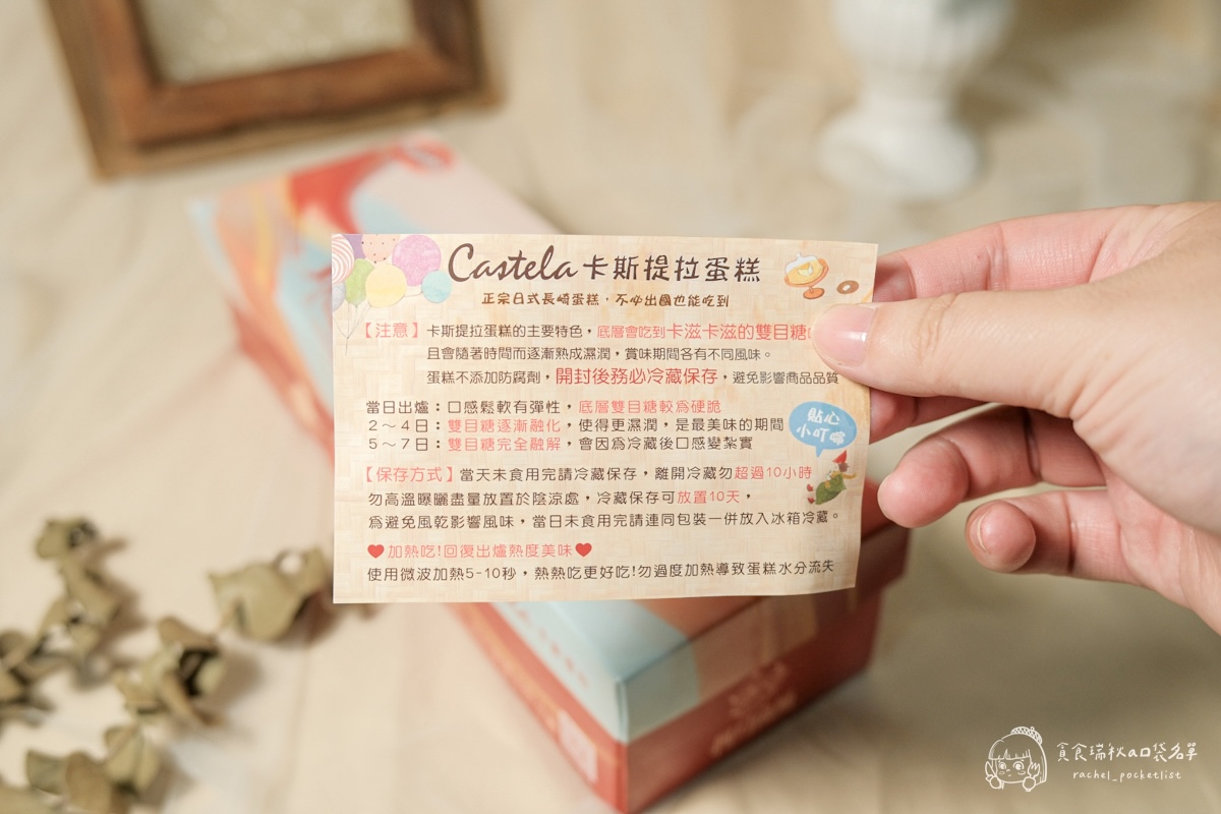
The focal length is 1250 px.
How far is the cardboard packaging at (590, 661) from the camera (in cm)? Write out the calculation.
Edge pixels: (343, 156), (789, 714)
Actual span ≈ 24.9 cm
Span in pixels = √((789 - 343)² + (714 - 156)²) = 714 px
Depth = focal length · actual span / span in pixels = 1250 · 24.9 / 714 = 43.6 cm
